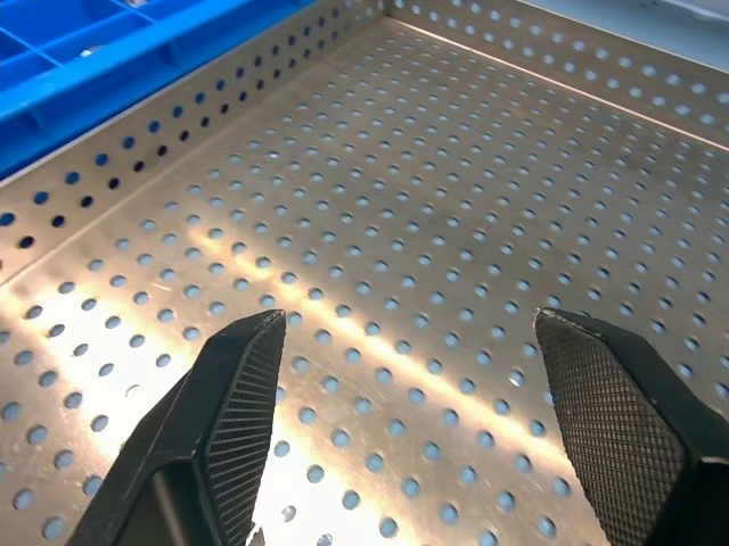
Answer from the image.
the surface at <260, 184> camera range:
26 cm.
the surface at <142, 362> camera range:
20 cm.
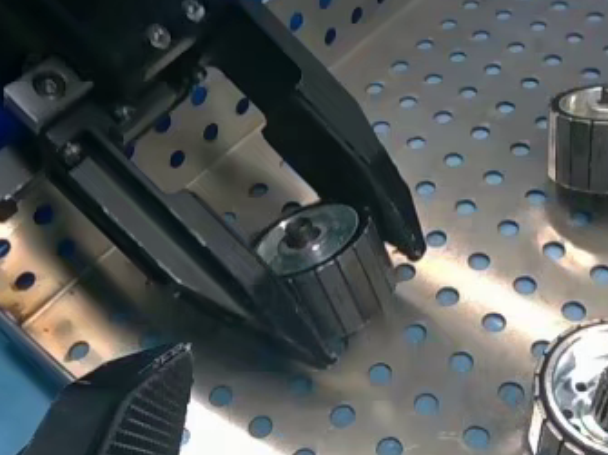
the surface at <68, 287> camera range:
22 cm.
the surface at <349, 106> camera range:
20 cm.
